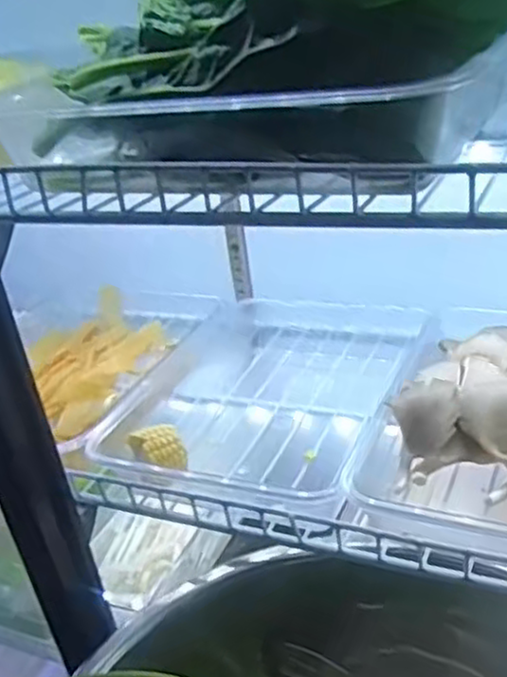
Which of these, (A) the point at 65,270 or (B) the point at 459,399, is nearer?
(B) the point at 459,399

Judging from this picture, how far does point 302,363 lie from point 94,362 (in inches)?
8.36

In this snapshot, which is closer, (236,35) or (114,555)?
(236,35)

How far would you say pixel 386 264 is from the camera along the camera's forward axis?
31.17 inches

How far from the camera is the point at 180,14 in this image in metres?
0.454

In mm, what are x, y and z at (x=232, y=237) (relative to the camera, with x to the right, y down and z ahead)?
(-22, -106, 780)

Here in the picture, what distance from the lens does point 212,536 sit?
74.9cm

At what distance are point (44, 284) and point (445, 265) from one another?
0.427 meters

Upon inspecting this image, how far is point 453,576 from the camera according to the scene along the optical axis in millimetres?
436

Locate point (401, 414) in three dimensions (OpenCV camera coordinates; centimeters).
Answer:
(10.4, 5.4, 50.1)

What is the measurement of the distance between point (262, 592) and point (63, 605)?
174mm

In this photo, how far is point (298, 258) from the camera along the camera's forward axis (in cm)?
79.3

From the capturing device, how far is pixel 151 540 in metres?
0.778

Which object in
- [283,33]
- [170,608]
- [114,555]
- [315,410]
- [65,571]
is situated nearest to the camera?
[283,33]

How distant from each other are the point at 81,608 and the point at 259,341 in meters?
0.313

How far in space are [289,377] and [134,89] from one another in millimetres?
318

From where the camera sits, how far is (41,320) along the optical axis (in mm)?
777

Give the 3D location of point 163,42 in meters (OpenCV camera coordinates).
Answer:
(-0.052, -0.171, 0.436)

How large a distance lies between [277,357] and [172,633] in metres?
0.314

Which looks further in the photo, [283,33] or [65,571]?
[65,571]

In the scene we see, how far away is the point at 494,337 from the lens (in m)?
0.558

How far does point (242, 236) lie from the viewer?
0.777 m

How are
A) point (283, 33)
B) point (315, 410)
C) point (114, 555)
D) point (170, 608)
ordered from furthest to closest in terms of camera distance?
point (114, 555), point (315, 410), point (170, 608), point (283, 33)
